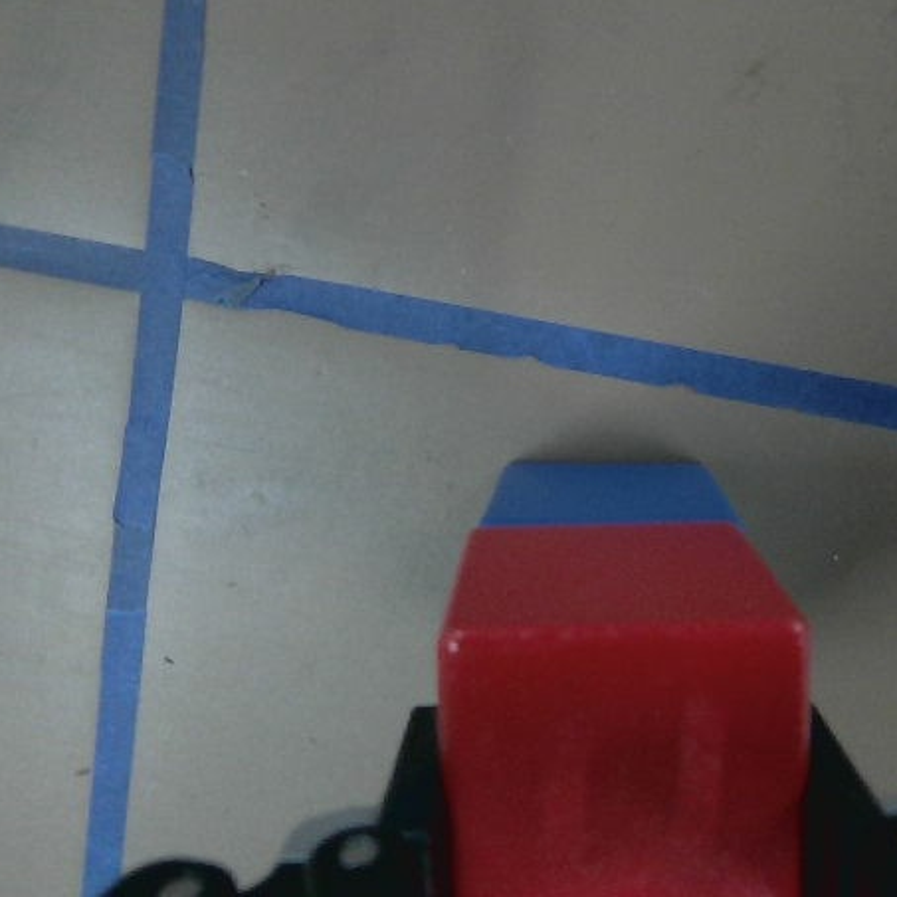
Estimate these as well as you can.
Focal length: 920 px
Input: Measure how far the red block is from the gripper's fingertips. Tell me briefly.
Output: Close to 4.0 centimeters.
